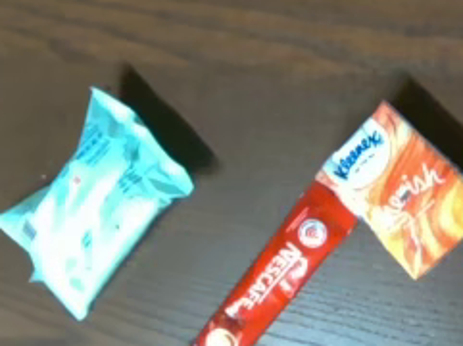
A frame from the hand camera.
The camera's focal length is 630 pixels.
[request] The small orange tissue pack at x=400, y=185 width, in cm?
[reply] ~4.7 centimetres.
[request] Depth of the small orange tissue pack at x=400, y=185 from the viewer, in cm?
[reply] ~29.4 centimetres.
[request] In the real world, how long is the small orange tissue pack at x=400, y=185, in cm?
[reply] ~6.9 centimetres.
